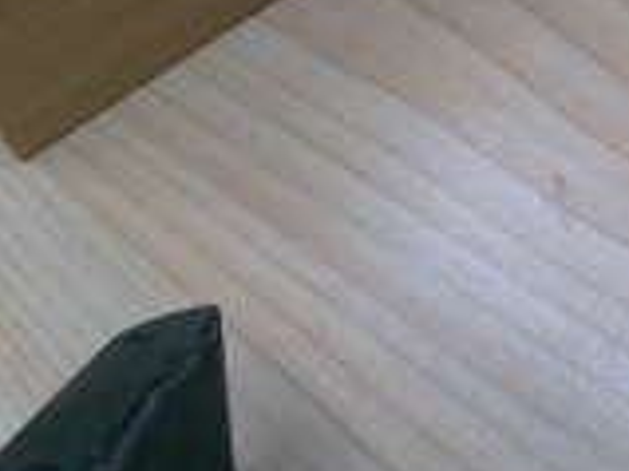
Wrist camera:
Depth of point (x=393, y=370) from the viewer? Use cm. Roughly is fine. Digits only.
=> 11
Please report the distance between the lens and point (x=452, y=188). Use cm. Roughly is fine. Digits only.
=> 12
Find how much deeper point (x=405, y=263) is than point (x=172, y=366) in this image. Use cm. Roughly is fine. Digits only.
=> 4
